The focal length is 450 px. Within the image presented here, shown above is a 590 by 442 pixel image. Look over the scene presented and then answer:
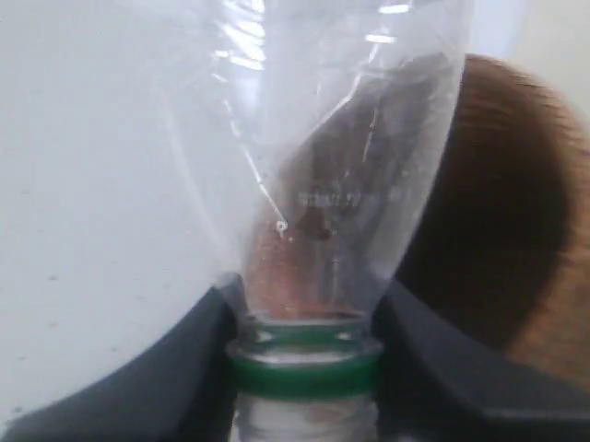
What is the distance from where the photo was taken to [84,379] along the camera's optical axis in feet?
1.089

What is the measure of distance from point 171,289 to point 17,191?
0.129 meters

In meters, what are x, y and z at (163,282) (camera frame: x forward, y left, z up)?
(0.355, 0.101, -0.064)

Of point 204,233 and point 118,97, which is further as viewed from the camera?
point 204,233

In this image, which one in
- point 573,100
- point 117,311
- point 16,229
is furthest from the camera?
point 573,100

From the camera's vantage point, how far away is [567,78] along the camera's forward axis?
543 mm

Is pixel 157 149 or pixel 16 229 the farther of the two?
pixel 157 149

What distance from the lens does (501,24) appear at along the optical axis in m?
0.560

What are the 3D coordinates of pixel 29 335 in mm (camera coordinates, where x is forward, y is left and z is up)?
(308, 178, -91)

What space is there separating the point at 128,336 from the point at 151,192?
0.361ft

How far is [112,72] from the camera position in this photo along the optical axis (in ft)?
1.034

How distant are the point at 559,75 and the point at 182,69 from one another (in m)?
0.458

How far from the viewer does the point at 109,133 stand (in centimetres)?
31.9

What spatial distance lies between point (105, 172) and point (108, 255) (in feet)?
0.197

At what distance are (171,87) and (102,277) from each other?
14.8 cm

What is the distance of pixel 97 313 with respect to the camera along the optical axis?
0.331 meters

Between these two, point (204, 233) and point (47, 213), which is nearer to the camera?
point (47, 213)

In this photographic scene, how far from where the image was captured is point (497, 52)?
567 millimetres

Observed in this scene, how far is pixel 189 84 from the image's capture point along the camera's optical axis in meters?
0.347

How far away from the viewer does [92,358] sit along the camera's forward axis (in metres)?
0.333

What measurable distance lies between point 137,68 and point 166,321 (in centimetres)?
19.3

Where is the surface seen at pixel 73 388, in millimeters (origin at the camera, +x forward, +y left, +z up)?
(329, 158, -135)

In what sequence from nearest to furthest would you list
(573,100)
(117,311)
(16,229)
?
(16,229) < (117,311) < (573,100)
